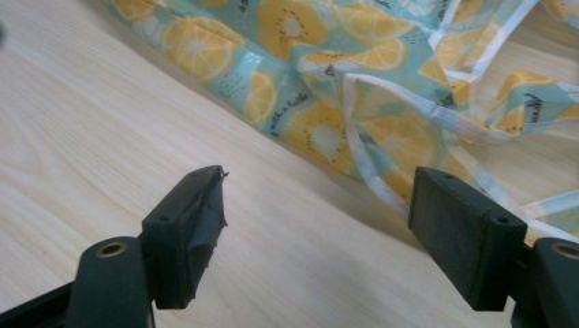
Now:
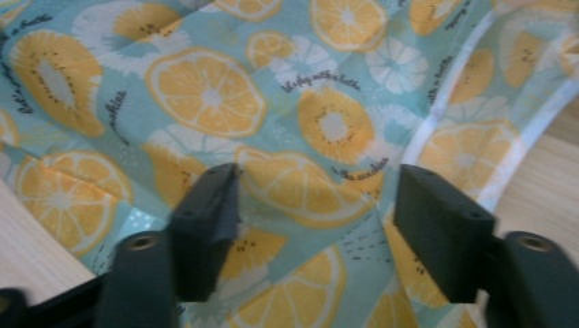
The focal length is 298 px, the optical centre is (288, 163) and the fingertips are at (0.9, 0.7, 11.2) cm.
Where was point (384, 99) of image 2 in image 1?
[407, 16]
